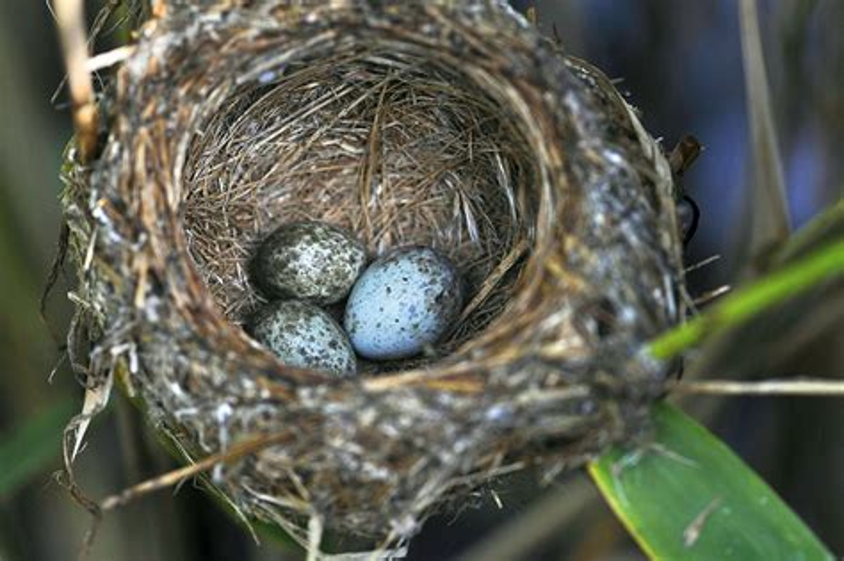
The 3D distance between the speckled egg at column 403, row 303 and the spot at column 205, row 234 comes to 3.5 cm.
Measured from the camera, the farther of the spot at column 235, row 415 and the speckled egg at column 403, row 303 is the speckled egg at column 403, row 303.
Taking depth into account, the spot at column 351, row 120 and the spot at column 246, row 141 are 1.9 cm apart.
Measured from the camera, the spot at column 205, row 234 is 32.8 cm away.
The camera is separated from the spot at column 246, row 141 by 32.5 cm.
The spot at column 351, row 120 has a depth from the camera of 33.3 cm.
